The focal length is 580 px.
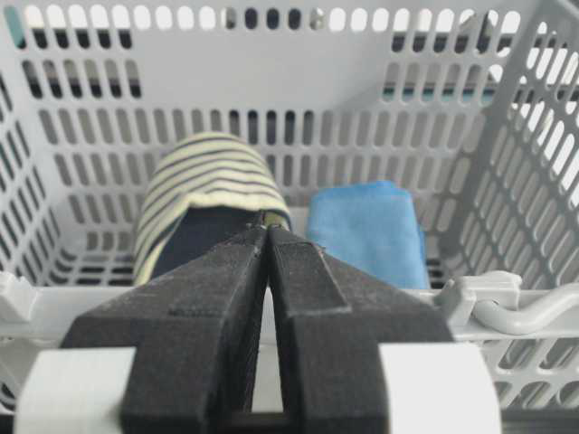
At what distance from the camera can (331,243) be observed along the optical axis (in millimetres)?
410

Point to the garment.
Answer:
(204, 181)

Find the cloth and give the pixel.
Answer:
(366, 231)
